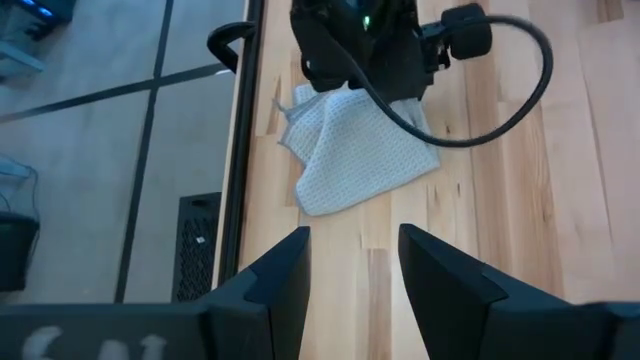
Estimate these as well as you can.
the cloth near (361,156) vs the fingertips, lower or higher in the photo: higher
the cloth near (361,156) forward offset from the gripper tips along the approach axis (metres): 0.335
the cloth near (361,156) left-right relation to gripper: right
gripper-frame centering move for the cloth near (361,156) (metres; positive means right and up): (0.041, -0.062)
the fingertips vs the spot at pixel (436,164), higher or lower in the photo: lower
